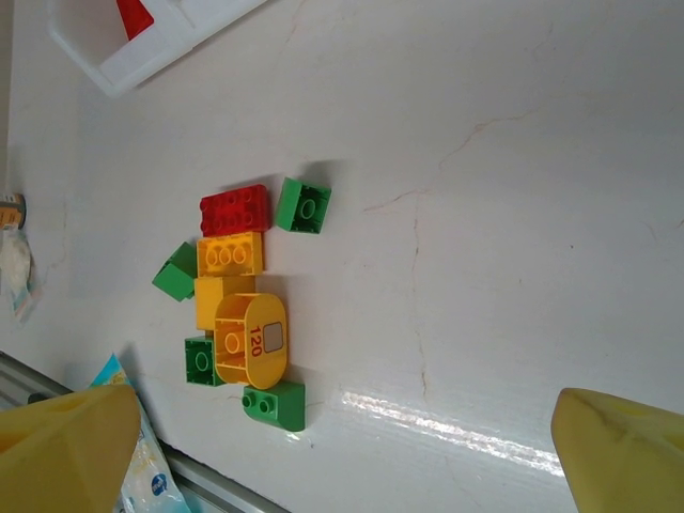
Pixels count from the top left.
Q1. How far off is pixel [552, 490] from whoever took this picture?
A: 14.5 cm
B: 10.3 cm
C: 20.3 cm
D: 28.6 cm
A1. C

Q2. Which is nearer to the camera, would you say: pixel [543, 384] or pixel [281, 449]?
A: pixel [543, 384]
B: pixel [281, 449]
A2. A

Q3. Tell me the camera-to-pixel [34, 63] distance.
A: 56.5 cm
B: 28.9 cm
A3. A

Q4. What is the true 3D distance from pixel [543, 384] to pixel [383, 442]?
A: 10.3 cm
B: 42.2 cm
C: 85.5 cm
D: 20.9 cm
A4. A

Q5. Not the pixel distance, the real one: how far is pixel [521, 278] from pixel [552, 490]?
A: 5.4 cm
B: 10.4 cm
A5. B

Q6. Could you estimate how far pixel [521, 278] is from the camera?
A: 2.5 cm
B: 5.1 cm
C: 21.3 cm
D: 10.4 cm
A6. C

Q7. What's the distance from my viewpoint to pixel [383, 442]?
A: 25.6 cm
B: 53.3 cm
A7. A

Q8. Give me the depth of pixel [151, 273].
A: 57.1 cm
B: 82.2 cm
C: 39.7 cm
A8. C

